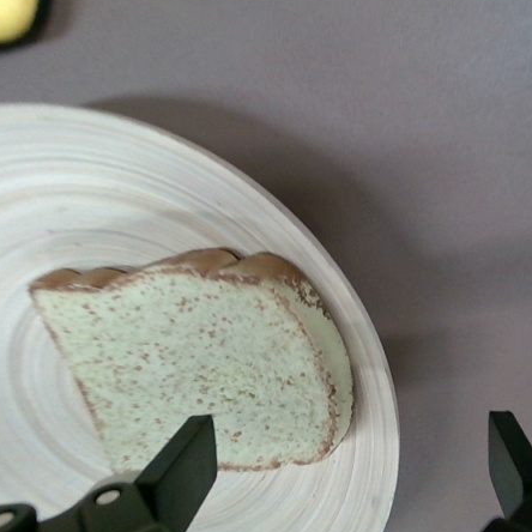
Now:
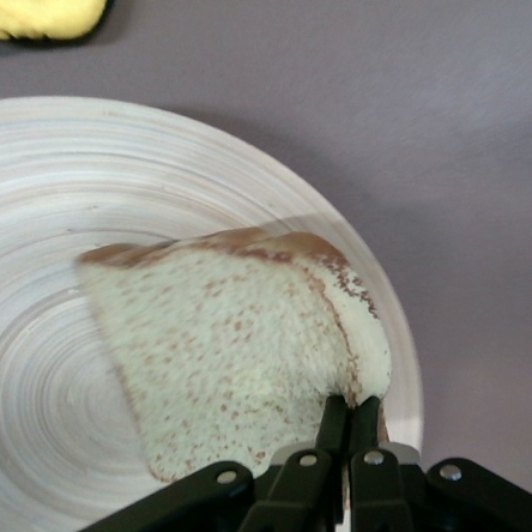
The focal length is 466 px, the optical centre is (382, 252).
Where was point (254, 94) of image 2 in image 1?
[209, 70]
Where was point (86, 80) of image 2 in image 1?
[48, 82]
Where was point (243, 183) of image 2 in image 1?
[190, 180]
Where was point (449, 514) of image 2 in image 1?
on the gripper
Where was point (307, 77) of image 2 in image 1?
[262, 40]
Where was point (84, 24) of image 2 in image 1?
[17, 22]
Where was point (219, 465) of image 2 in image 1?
on the gripper
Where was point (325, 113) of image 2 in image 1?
[289, 80]
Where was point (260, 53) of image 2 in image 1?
[207, 21]
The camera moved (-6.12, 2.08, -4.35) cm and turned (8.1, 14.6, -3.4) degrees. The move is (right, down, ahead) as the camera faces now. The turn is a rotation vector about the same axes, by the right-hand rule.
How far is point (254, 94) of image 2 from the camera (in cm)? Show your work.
Match in image 1: (209, 70)
Lens distortion: small
Corrected for the turn = (209, 70) rotated by (-8.1, -14.6, 3.4) degrees = (80, 109)
Parallax in x = 80 - 254 = -174 px
Pixels from centre = 80 - 382 = -302 px
Depth = (focal length · move right - pixels from centre · move ahead) / parallax = (466 · (-6.12) - (-302) · (-4.35)) / (-174) = (-2851.92 - 1313.7) / (-174) = -4165.62 / (-174) = 23.9 cm
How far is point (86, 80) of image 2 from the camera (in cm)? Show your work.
Match in image 1: (48, 82)
Lens distortion: small
Corrected for the turn = (48, 82) rotated by (-8.1, -14.6, 3.4) degrees = (-139, 94)
Parallax in x = -139 - 86 = -225 px
Pixels from centre = -139 - 382 = -521 px
Depth = (focal length · move right - pixels from centre · move ahead) / parallax = (466 · (-6.12) - (-521) · (-4.35)) / (-225) = (-2851.92 - 2266.35) / (-225) = -5118.27 / (-225) = 22.7 cm
